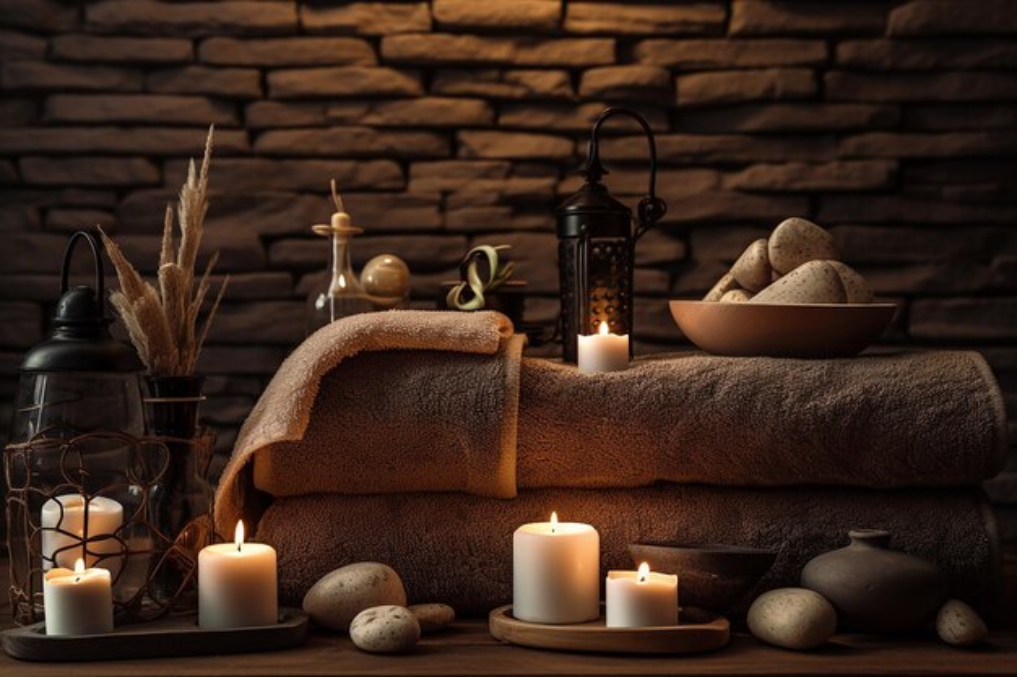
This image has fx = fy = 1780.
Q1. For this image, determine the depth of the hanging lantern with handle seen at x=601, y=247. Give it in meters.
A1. 1.68

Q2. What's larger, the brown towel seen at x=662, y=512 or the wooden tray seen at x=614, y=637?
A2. brown towel

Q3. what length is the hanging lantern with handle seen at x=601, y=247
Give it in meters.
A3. 0.24

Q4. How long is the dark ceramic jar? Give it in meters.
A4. 0.12

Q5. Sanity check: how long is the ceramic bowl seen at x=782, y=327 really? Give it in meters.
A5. 0.19

